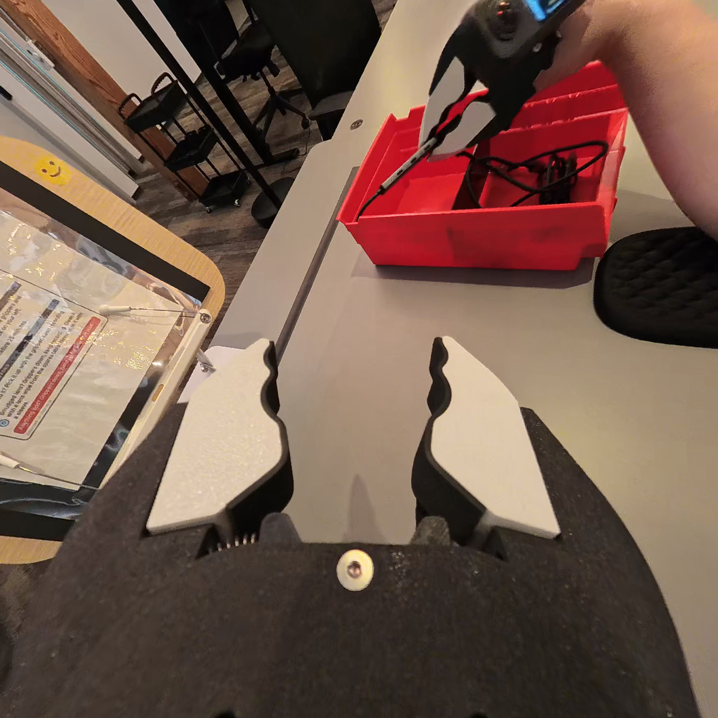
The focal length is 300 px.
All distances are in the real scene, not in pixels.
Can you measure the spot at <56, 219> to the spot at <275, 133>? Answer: about 2914 mm
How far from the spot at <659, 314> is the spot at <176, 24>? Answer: about 2676 mm
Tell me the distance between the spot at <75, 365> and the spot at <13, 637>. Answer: about 2192 mm
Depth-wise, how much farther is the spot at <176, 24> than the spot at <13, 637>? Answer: about 285 mm
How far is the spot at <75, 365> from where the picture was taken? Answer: about 287 mm
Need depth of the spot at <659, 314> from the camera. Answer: about 277 mm
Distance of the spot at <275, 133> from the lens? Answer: about 2552 mm
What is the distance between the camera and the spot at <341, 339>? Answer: about 438 mm
